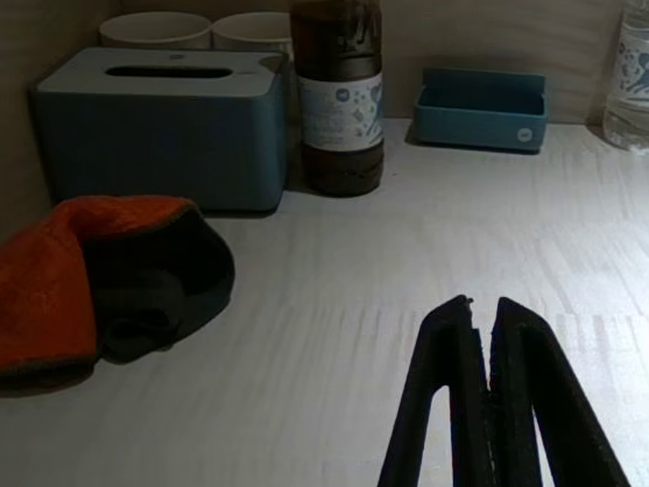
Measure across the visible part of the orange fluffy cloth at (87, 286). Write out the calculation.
Real size ≈ 8.8 cm
Endpoints: (58, 205), (114, 360)
Apparent size = √((114 − 58)² + (360 − 205)²) = 165 px
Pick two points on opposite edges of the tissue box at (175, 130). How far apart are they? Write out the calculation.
Real size ≈ 16.4 cm
Endpoints: (37, 127), (285, 133)
Apparent size = √((285 − 37)² + (133 − 127)²) = 248 px
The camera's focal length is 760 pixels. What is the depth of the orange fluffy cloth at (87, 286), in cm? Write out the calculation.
Distance from the camera = focal length × real size / apparent size = 760 × 8.8 / 165 = 40.5 cm
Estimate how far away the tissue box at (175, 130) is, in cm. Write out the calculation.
Distance from the camera = focal length × real size / apparent size = 760 × 16.4 / 248 = 50.3 cm
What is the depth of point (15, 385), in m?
0.402
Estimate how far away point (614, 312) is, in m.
0.472
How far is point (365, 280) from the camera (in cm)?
49.1
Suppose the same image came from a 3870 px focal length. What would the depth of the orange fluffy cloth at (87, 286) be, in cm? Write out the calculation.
Distance from the camera = focal length × real size / apparent size = 3870 × 8.8 / 165 = 206.4 cm
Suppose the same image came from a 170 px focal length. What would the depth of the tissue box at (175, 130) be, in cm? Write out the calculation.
Distance from the camera = focal length × real size / apparent size = 170 × 16.4 / 248 = 11.2 cm
